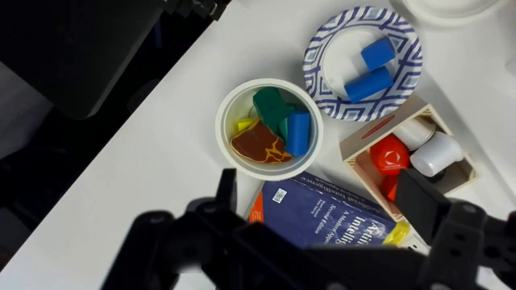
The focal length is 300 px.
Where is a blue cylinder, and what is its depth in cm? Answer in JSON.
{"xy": [298, 133], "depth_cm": 43.6}
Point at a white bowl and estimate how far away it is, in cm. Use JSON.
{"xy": [221, 139], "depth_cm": 44.2}
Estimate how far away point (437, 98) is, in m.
0.430
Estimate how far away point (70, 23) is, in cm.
31.4
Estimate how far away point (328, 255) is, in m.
0.091
